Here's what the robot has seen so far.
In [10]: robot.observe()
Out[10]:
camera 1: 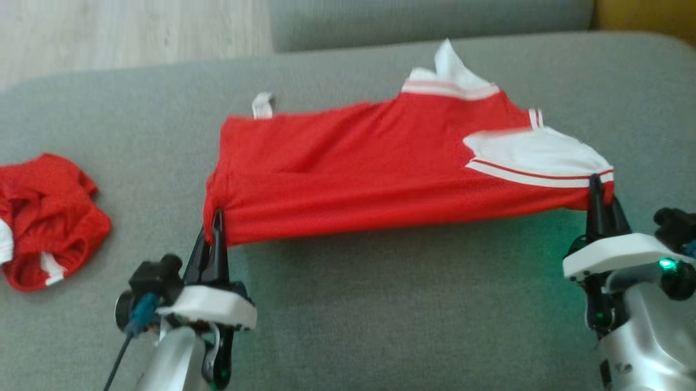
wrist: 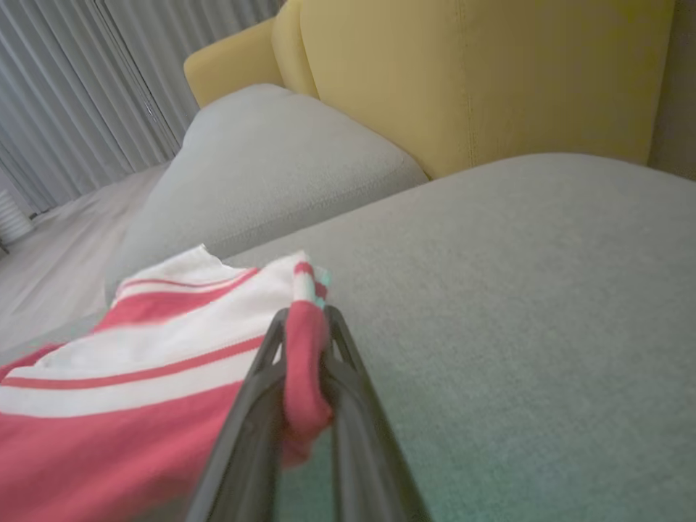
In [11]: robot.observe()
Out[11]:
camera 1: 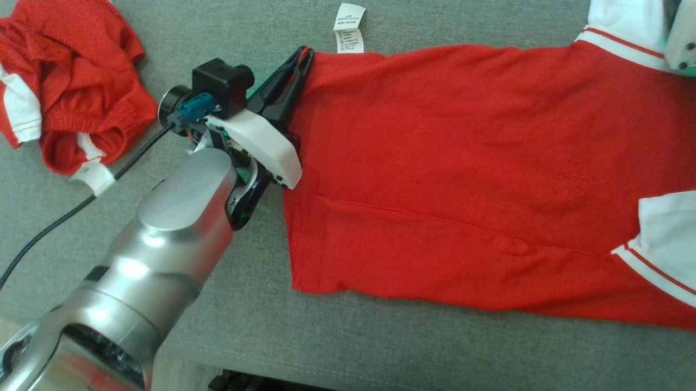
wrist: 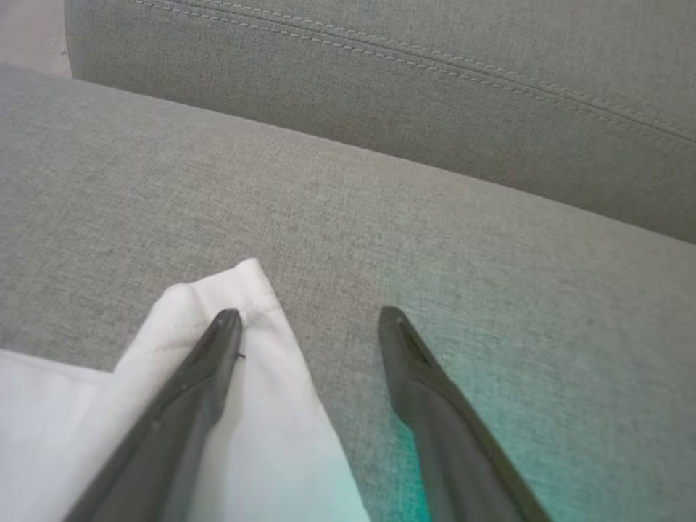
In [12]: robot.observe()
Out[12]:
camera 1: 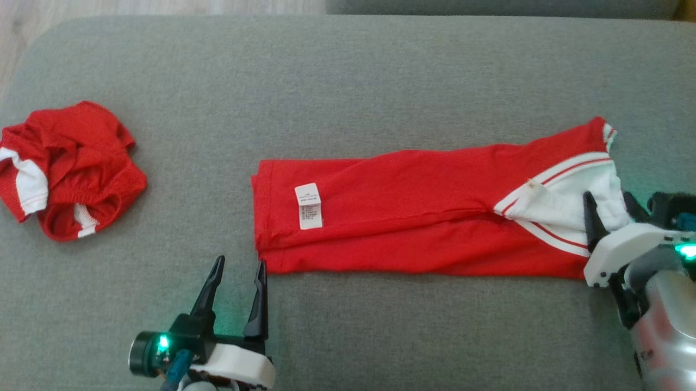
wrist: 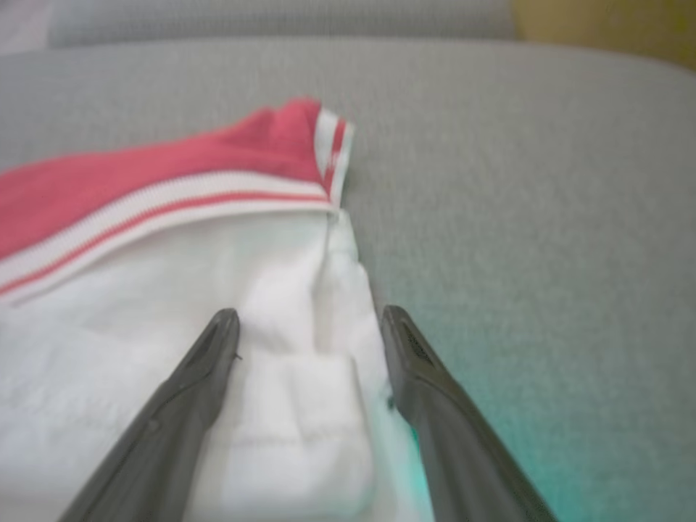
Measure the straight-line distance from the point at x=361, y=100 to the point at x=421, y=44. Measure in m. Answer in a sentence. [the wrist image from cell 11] Going straight from the point at x=361, y=100 to the point at x=421, y=44 covers 0.045 m.
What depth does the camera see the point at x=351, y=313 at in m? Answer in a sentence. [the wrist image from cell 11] From the lens, the point at x=351, y=313 is about 0.104 m away.
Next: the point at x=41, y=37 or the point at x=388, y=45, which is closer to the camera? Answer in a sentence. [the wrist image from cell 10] Of the point at x=41, y=37 and the point at x=388, y=45, the camera is closer to the point at x=388, y=45.
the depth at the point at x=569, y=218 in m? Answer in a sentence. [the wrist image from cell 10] In camera coordinates, the point at x=569, y=218 has a depth of 0.271 m.
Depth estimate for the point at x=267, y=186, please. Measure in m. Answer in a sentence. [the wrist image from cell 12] The image puts the point at x=267, y=186 at a depth of 0.118 m.
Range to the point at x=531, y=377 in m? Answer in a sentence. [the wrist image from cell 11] Along the camera's viewing axis, the point at x=531, y=377 is 0.107 m out.
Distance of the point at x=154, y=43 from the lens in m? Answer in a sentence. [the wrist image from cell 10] The point at x=154, y=43 appears at a camera distance of 2.886 m.
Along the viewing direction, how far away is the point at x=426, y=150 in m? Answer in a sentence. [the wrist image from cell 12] The image puts the point at x=426, y=150 at a depth of 0.150 m.
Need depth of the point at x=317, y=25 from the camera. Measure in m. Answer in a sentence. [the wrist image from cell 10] The estimated depth of the point at x=317, y=25 from the camera is 1.047 m.
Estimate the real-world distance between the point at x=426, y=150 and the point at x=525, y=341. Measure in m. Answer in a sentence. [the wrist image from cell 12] Going straight from the point at x=426, y=150 to the point at x=525, y=341 covers 0.082 m.
